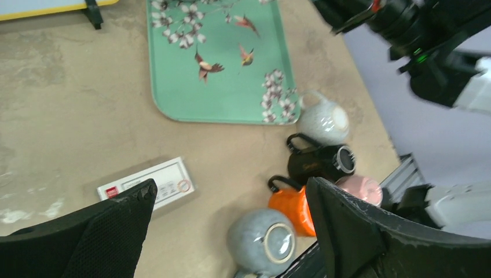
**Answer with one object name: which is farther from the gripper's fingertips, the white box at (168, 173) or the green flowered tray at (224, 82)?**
green flowered tray

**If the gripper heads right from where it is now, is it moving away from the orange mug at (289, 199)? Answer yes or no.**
no

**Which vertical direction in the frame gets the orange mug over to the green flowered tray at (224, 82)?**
up

